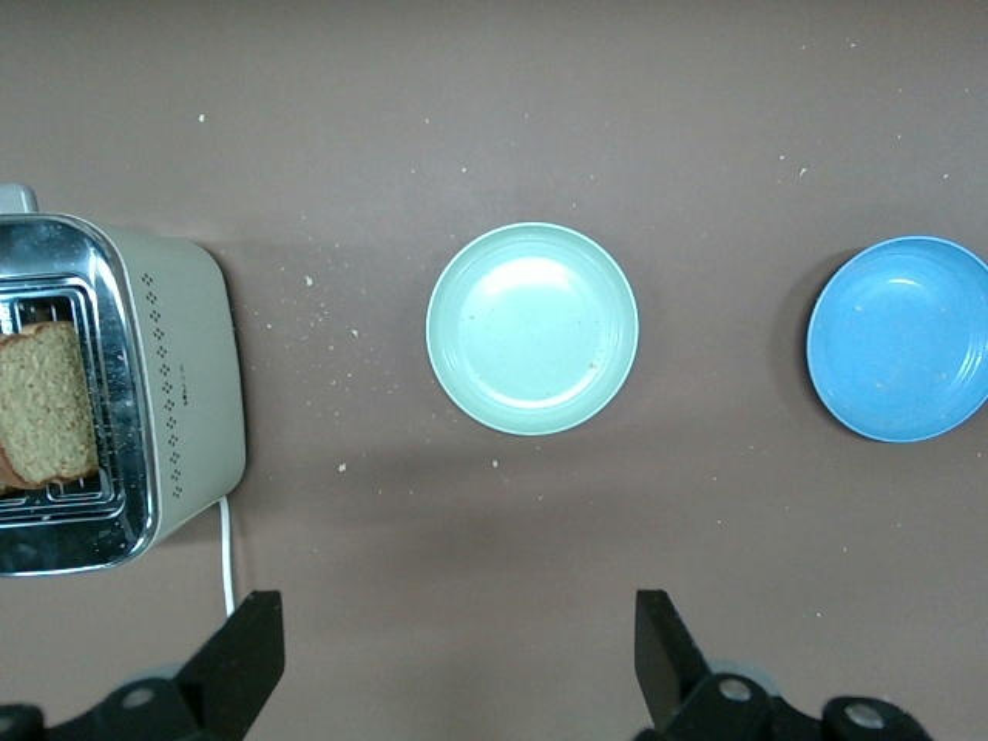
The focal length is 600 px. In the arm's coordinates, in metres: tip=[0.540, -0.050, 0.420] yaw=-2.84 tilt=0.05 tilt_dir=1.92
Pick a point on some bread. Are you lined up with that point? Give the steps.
Bread: at (47, 409)
Going straight down, the gripper lands at: (487, 379)
Error right in the image ~ -0.287 m
Error up in the image ~ 0.014 m, ignoring height (the point only appears below the landing spot because of the viewpoint)
Image right, in the arm's axes = (cos(yaw), sin(yaw)) = (cos(-2.84), sin(-2.84)) = (-0.955, -0.297)
Image up, in the arm's axes = (-sin(yaw), cos(yaw)) = (0.297, -0.955)
Move = error right * image right + error up * image up = -0.287 * (-0.955, -0.297) + 0.014 * (0.297, -0.955) = (0.278, 0.072) m
Goal = tip + move = (0.540, -0.050) + (0.278, 0.072) = (0.818, 0.022) m
Distance to move = sqrt(0.278**2 + 0.072**2) = 0.287 m
Lined up (within 0.02 m)? 0.287 >= 0.02, so no
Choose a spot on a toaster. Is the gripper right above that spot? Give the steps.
Toaster: at (145, 301)
Going straight down, the gripper lands at: (487, 379)
Error right in the image ~ -0.239 m
Error up in the image ~ 0.083 m
Image right, in the arm's axes = (cos(yaw), sin(yaw)) = (cos(-2.84), sin(-2.84)) = (-0.955, -0.297)
Image up, in the arm's axes = (-sin(yaw), cos(yaw)) = (0.297, -0.955)
Move = error right * image right + error up * image up = -0.239 * (-0.955, -0.297) + 0.083 * (0.297, -0.955) = (0.253, -0.008) m
Goal = tip + move = (0.540, -0.050) + (0.253, -0.008) = (0.793, -0.058) m
Distance to move = sqrt(0.253**2 + (-0.008)**2) = 0.253 m
Lined up (within 0.02 m)? 0.253 >= 0.02, so no
